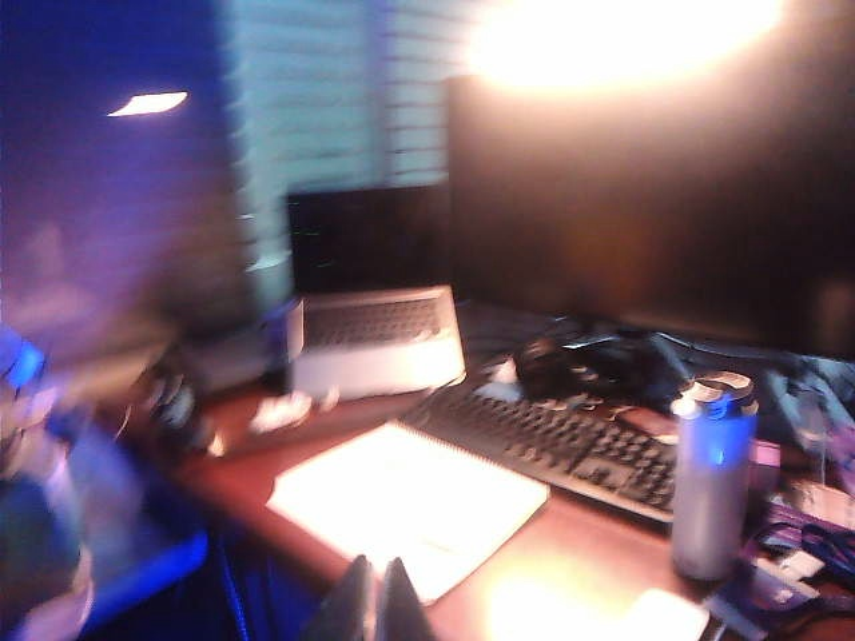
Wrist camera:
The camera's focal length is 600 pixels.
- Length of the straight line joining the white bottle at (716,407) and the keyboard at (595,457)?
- 0.257 meters
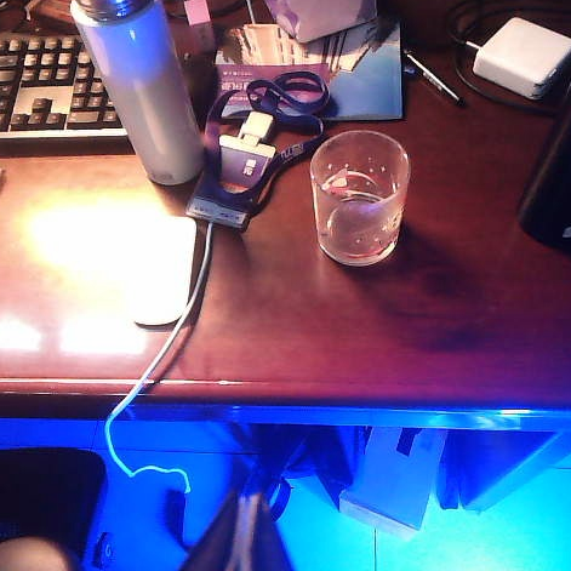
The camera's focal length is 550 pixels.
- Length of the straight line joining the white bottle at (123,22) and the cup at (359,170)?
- 0.215 meters
